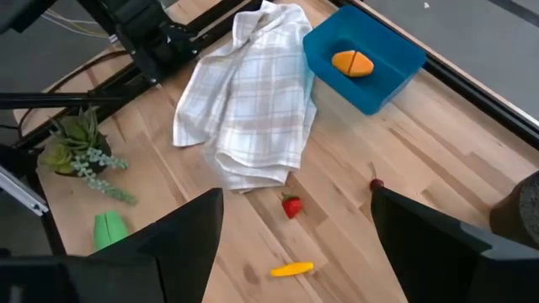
How far is it, along the gripper's heading, from the fingertips to the red strawberry located at (292, 206), in metres? Reply in plain English. Answer: 0.274 meters forward.
does the gripper need to shift left to line up with the white checked cloth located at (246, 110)
Reply YES or NO. Answer: YES
would 0.27 meters of forward travel leave the gripper short of the white checked cloth
Reply YES or NO. Answer: YES
Up or down in the image to point at the red strawberry located at (292, 206)? Reply in plain English. Answer: Shift down, then it points at the red strawberry located at (292, 206).
